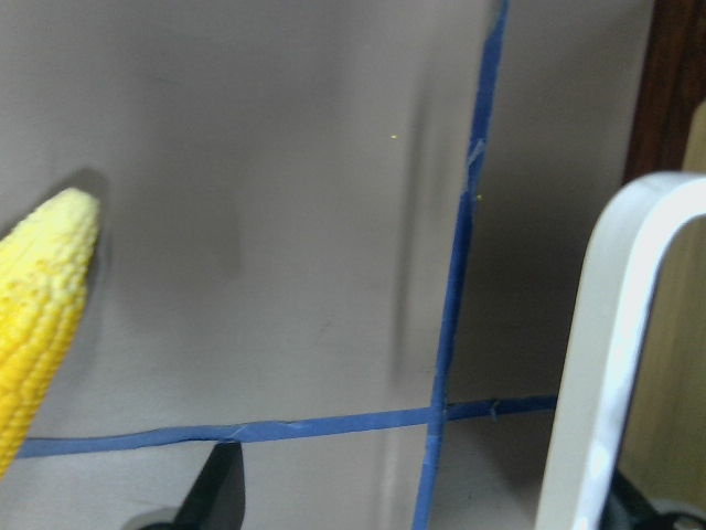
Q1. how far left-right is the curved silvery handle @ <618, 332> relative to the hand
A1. right: 6.0 cm

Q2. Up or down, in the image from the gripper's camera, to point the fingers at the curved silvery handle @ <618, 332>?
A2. up

